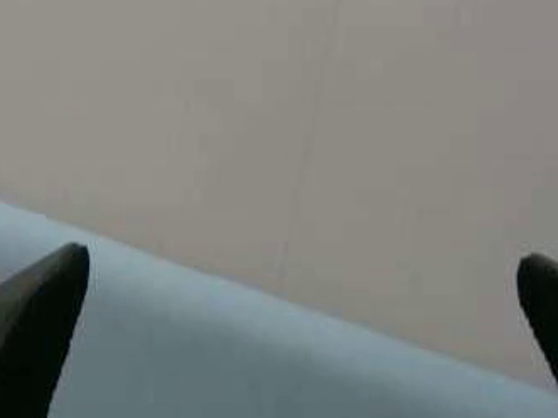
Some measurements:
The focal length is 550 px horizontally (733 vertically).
Depth to pixel 213,186, please. Report lengths in centimetres.
71.7
distance camera pixel 127,221
Report lengths in centimetres.
70.6
What is the direct line distance between pixel 550,145 and pixel 213,186? Report lengths in centimetres.
44.1
What's the distance from my viewpoint to pixel 204,327? Report lengths in centimetres.
64.8
Can you estimate how far pixel 459,353 is from pixel 488,149? Report lengths in centimetres.
20.5
How far back from the lens is pixel 488,149? Report lengths in centimetres.
72.8
